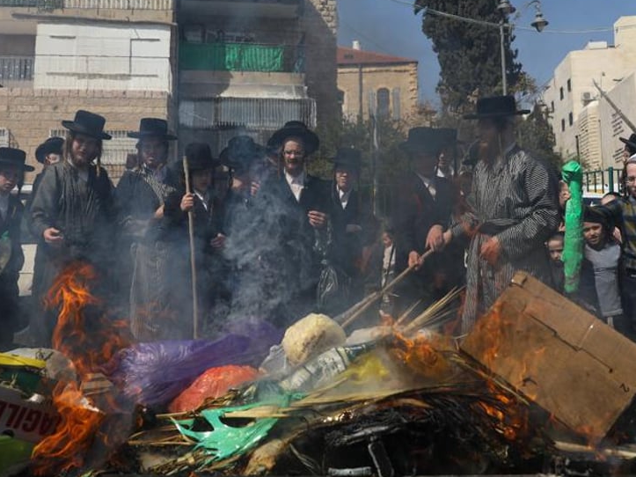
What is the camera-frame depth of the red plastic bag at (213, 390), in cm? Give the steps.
Opposite edges: (168, 412), (255, 367)
Real size parallel to the image plane ≈ 43.0 cm
Size in the image = √((255 - 168)² + (412 - 367)²) = 98 px
Focal length ≈ 630 px
Distance = focal length × real size / size in the image = 630 × 43.0 / 98 = 276.4 cm
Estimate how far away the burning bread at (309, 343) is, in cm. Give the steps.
Opposite edges: (284, 357), (342, 327)
Real size parallel to the image plane ≈ 30.4 cm
Size in the image = √((342 - 284)² + (357 - 327)²) = 65 px
Distance = focal length × real size / size in the image = 630 × 30.4 / 65 = 294.6 cm
